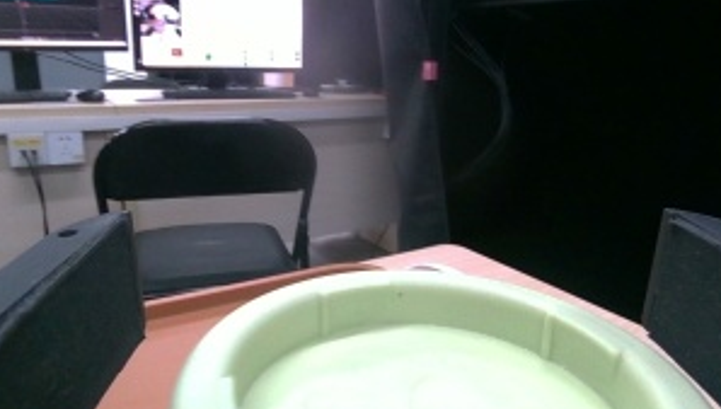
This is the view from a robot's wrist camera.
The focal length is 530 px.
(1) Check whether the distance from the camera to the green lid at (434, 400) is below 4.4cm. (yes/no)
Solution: no
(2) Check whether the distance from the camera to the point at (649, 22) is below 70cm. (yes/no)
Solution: no
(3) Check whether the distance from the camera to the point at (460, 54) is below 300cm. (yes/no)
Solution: yes
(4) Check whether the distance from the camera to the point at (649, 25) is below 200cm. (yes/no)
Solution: yes
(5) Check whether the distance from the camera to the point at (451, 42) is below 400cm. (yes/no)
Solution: yes
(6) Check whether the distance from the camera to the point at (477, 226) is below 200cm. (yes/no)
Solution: yes
